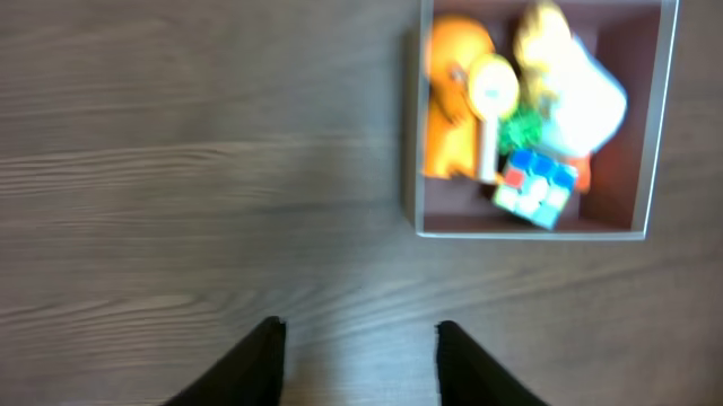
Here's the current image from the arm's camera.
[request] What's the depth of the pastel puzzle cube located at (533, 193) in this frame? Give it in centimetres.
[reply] 32.2 centimetres
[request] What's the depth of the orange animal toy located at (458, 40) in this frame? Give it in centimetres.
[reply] 30.4 centimetres
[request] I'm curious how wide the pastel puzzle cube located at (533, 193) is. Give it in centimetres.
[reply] 5.8 centimetres
